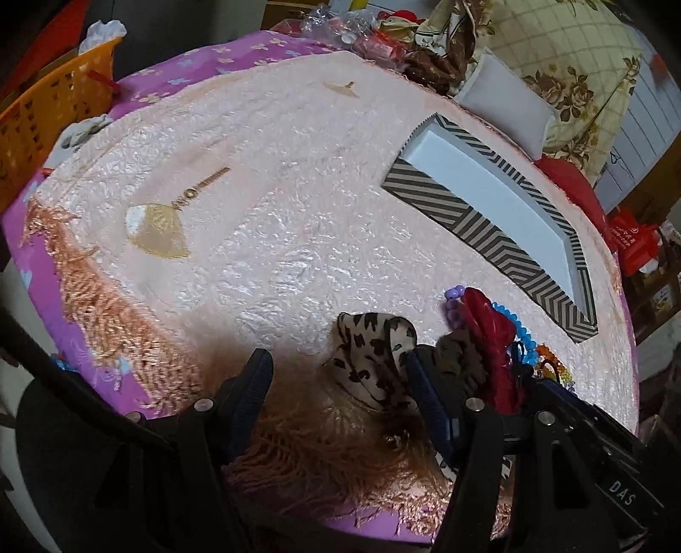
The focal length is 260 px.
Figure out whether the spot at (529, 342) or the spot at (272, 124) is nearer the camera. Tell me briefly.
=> Should be the spot at (529, 342).
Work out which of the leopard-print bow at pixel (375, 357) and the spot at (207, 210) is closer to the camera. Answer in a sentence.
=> The leopard-print bow at pixel (375, 357) is in front.
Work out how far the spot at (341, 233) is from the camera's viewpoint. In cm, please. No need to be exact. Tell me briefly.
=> Roughly 19 centimetres from the viewpoint.
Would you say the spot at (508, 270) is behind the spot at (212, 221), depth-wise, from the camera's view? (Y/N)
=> Y.
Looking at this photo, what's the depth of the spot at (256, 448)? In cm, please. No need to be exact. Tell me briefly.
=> Close to 11 centimetres.
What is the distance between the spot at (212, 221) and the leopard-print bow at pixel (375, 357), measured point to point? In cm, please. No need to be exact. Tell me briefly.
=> About 14 centimetres.
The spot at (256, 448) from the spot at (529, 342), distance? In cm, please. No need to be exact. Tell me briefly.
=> Around 24 centimetres.
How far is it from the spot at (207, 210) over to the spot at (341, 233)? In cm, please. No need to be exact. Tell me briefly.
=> roughly 10 centimetres
